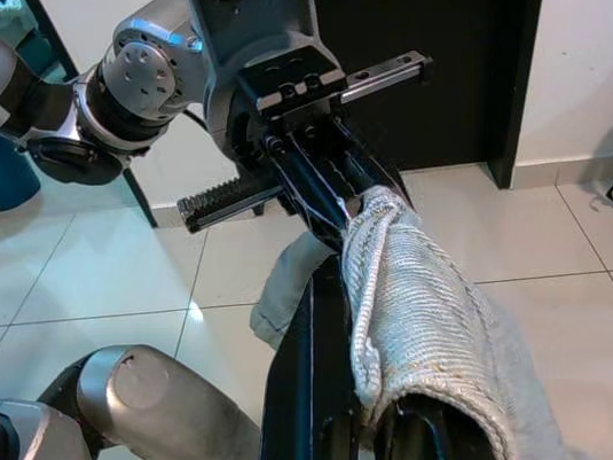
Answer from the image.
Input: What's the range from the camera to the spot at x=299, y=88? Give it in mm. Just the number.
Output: 176
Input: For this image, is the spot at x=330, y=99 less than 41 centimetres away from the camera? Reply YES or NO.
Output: YES
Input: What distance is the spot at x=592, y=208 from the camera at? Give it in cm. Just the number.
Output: 125.5
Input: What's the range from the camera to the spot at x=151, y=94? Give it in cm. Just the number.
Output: 29.4
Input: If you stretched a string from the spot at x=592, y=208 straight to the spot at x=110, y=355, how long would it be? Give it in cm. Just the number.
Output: 129.5
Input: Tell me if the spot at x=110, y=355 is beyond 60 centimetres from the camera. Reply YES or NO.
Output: NO
